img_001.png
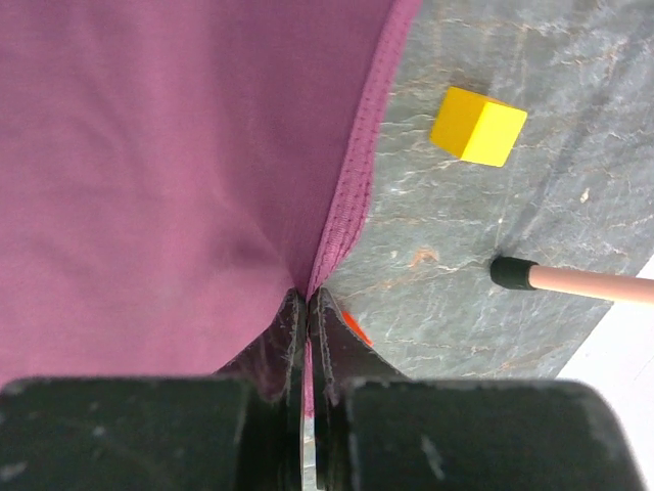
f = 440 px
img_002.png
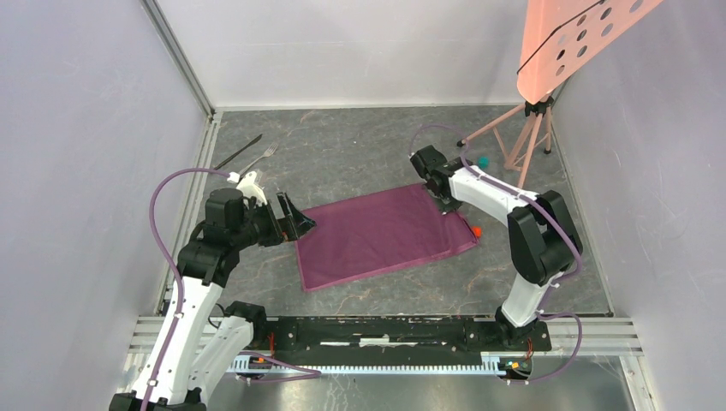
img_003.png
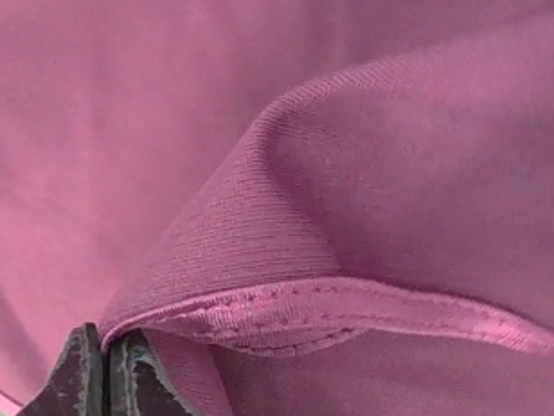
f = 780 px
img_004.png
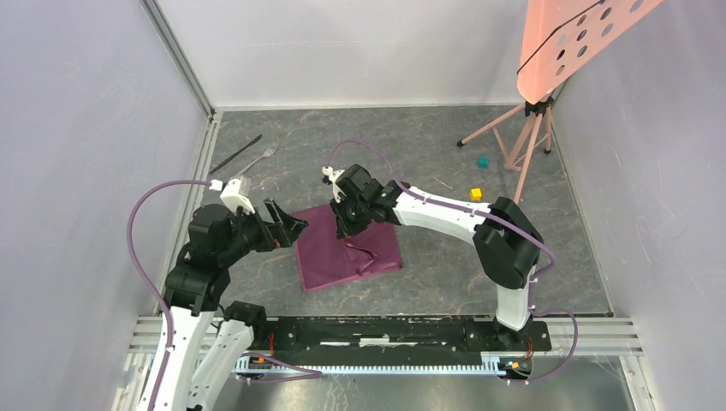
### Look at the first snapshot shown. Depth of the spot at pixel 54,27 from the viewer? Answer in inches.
4.8 inches

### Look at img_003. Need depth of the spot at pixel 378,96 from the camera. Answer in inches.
7.0 inches

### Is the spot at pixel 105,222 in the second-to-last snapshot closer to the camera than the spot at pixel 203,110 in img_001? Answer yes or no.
no

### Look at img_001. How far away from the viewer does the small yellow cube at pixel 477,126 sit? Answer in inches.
7.2 inches

